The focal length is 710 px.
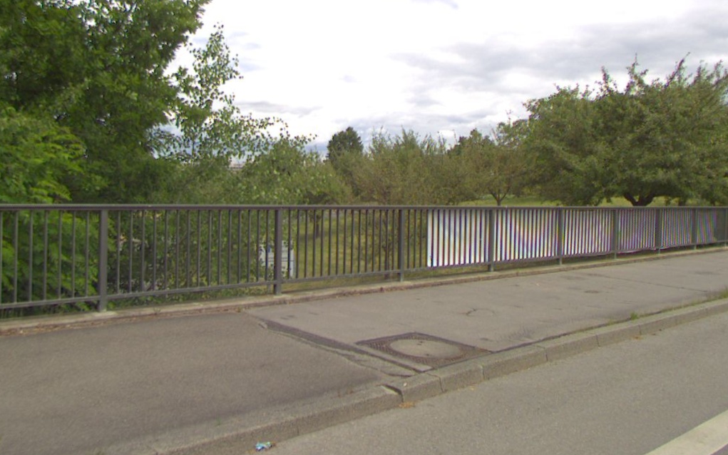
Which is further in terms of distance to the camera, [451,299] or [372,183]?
[372,183]

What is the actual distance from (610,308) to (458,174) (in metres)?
31.9

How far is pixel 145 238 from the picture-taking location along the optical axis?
944cm

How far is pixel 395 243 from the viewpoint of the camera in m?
9.58

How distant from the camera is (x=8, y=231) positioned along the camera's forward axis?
658 cm

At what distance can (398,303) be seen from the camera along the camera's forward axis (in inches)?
320

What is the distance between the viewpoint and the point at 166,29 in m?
8.20

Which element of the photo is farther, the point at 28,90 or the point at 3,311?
the point at 28,90

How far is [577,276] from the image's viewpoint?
11.5 metres

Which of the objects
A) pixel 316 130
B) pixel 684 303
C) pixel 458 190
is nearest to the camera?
pixel 684 303

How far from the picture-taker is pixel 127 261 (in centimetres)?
1058

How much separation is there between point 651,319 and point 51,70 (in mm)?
7850

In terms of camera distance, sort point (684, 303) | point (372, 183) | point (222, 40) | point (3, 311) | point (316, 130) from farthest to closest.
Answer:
point (372, 183)
point (316, 130)
point (222, 40)
point (684, 303)
point (3, 311)

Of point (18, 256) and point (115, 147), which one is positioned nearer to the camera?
point (18, 256)

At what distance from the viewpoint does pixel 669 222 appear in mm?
16613

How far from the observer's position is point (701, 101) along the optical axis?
24827 millimetres

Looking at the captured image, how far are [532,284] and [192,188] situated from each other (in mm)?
5171

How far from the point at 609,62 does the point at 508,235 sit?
17612 millimetres

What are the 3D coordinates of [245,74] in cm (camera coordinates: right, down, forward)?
(-181, -225, 1056)

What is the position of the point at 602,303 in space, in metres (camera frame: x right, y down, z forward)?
(2.87, 0.88, 9.10)

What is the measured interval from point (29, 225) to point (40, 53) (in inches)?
120

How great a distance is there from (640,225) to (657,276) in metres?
3.67

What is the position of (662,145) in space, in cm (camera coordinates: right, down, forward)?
(1020, -278, 2581)
